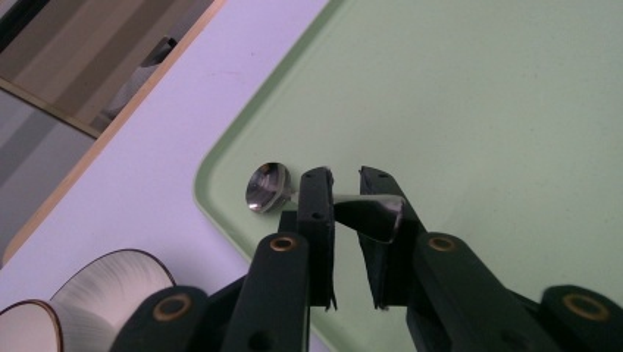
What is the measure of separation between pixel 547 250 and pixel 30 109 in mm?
1421

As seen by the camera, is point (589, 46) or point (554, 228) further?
point (589, 46)

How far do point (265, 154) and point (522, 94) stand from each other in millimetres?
164

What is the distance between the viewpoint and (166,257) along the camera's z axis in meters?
0.24

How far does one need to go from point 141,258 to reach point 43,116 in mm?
1226

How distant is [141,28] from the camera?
1221 mm

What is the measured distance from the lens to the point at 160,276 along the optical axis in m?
0.20

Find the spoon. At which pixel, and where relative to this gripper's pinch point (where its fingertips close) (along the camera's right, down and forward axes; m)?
(268, 185), offset (-0.038, -0.001, 0.092)

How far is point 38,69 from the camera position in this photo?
106.2cm

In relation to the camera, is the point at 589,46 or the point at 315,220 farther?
the point at 589,46

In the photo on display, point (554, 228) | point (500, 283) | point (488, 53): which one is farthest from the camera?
point (488, 53)

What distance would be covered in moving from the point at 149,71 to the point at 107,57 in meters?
0.44

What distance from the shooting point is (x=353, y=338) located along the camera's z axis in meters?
0.15

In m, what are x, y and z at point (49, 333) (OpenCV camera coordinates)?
(-0.145, 0.087, 0.175)

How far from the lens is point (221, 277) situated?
0.21 m

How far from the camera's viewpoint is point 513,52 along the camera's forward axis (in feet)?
0.59

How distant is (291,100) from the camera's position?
25.2 cm

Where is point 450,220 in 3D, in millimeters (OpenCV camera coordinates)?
(67, 22, 154)
